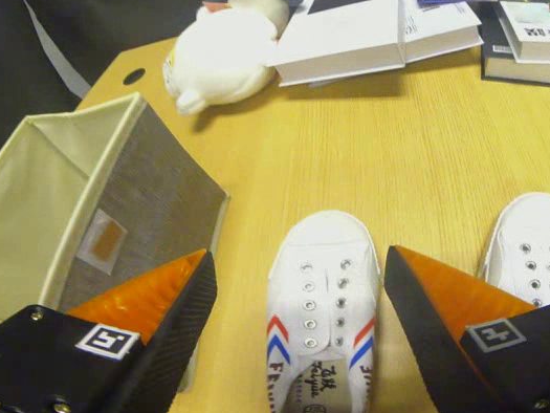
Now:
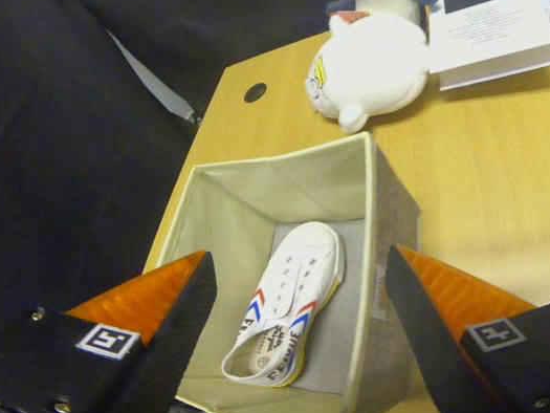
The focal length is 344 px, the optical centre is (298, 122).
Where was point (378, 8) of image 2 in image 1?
[243, 3]
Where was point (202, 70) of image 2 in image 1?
[100, 52]
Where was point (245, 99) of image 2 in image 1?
[124, 81]
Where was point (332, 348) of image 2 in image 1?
hidden
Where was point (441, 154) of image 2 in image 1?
[263, 147]
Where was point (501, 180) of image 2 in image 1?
[313, 179]
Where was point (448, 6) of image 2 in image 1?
[313, 8]
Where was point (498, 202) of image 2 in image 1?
[303, 200]
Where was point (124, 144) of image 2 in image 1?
[16, 115]
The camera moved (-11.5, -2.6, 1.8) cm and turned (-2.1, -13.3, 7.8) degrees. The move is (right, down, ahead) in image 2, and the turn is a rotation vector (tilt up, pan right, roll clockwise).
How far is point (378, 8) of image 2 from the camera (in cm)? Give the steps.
In image 1: (243, 3)
Lens distortion: too large to triangulate
Estimated depth ≈ 47.3 cm
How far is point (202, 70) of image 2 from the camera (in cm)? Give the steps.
In image 1: (100, 52)
Lens distortion: too large to triangulate
Estimated depth ≈ 97.2 cm
